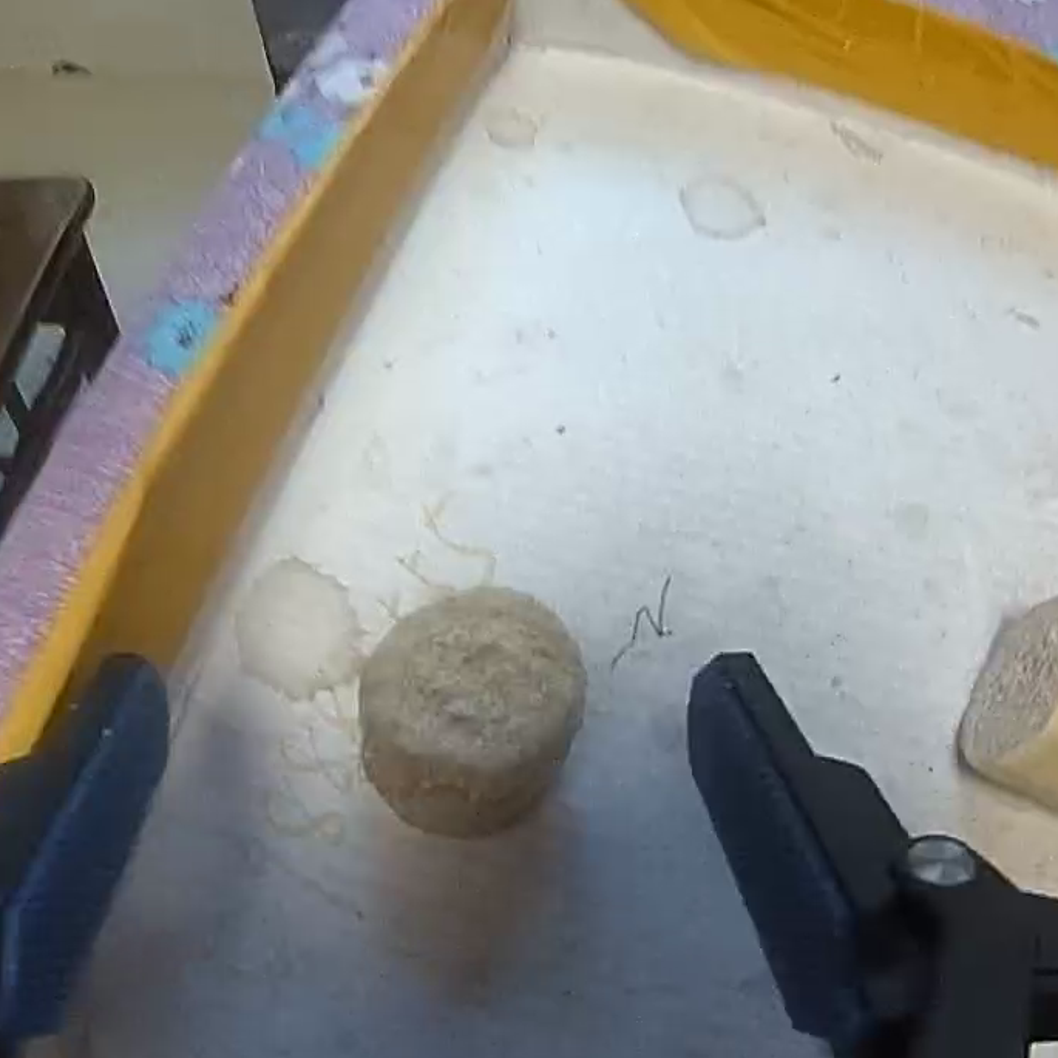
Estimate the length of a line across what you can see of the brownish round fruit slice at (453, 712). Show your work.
Real span ≈ 2.9 cm
Edge pixels: (358, 717), (583, 706)
Span in pixels = sqrt((583 - 358)^2 + (717 - 706)^2) = 225 px
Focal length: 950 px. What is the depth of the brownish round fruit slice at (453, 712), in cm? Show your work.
Distance = focal length * real span / span in pixels = 950 * 2.9 / 225 = 12.2 cm
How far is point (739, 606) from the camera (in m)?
0.16
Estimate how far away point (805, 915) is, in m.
0.07
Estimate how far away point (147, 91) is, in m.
1.60
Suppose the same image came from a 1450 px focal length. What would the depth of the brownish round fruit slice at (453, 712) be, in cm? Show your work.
Distance = focal length * real span / span in pixels = 1450 * 2.9 / 225 = 18.7 cm
